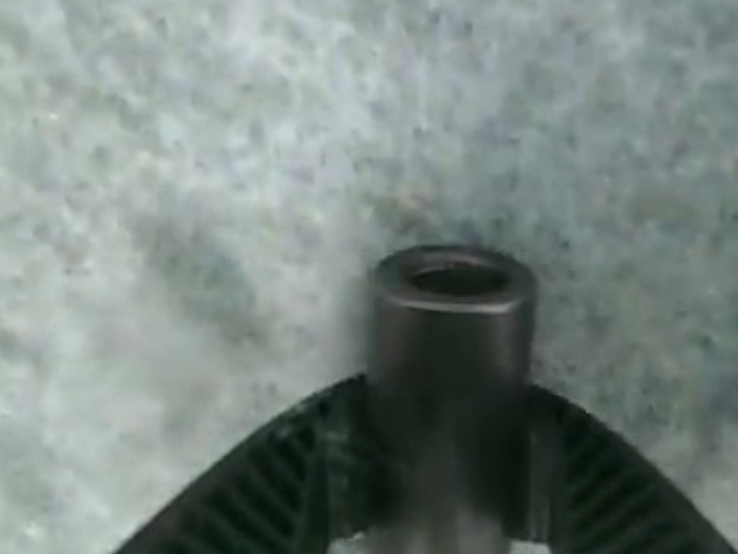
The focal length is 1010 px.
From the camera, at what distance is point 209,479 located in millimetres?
106

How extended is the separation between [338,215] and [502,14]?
0.096ft

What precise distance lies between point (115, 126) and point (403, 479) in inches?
1.98

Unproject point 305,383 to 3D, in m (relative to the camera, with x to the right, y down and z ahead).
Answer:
(-0.008, 0.013, 0.125)

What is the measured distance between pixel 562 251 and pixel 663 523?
1.31 inches

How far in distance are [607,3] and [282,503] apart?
62 mm

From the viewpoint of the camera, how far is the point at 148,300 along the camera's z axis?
12.3 centimetres

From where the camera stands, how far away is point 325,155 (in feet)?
0.37

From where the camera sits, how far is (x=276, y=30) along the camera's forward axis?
0.11 metres

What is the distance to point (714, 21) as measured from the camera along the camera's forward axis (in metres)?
0.10

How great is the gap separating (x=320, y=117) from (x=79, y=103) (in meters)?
0.03

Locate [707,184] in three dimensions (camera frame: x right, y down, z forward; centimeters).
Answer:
(3.8, -1.0, 10.9)

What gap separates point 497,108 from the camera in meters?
0.11

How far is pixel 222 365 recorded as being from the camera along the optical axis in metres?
0.12

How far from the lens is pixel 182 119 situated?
0.376ft

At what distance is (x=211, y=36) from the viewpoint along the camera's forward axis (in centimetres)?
11.1

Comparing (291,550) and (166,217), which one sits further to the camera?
(166,217)

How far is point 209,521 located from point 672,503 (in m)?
0.05

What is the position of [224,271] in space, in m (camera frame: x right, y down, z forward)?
(-0.017, -0.001, 0.121)
